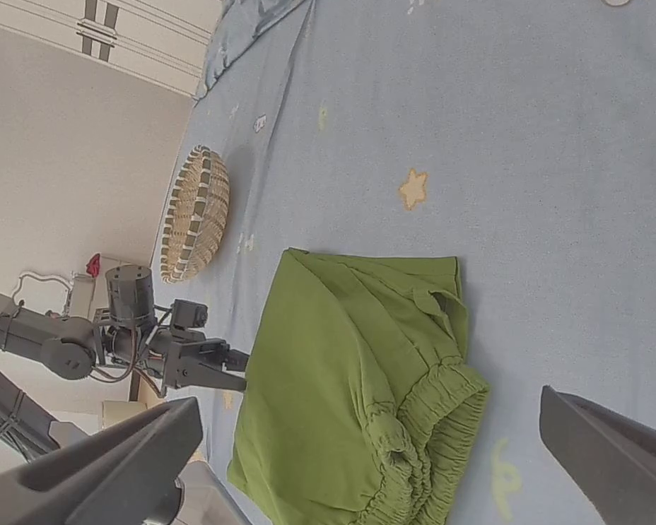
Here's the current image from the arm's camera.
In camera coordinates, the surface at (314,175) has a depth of 45.9cm.
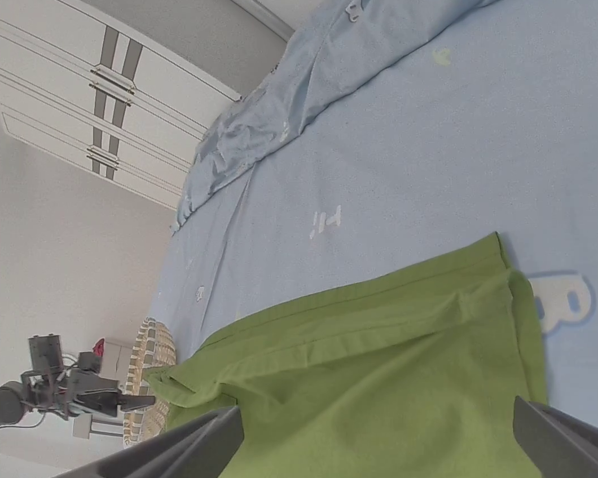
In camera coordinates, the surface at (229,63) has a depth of 119.8cm.
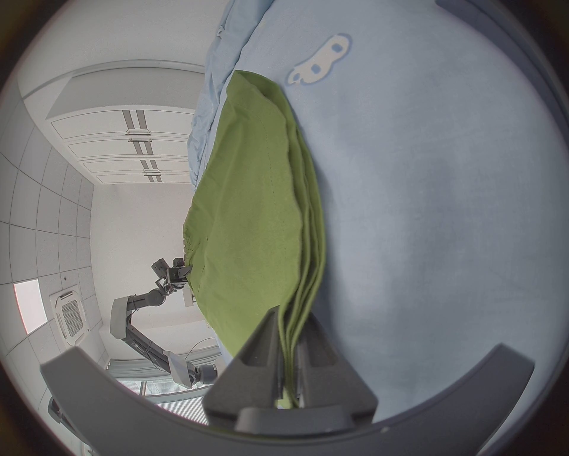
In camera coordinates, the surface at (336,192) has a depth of 7.0cm.
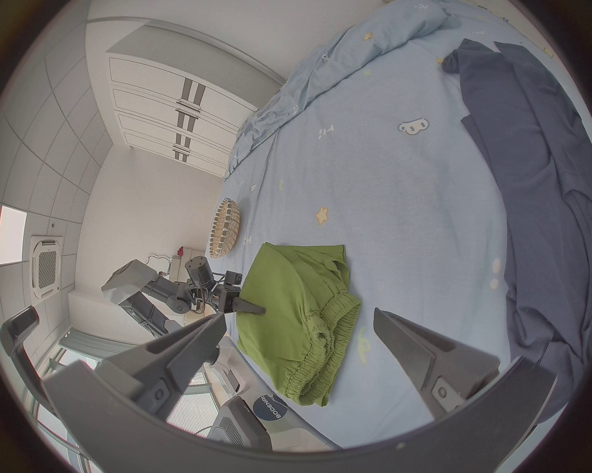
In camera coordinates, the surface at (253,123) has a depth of 81.8cm.
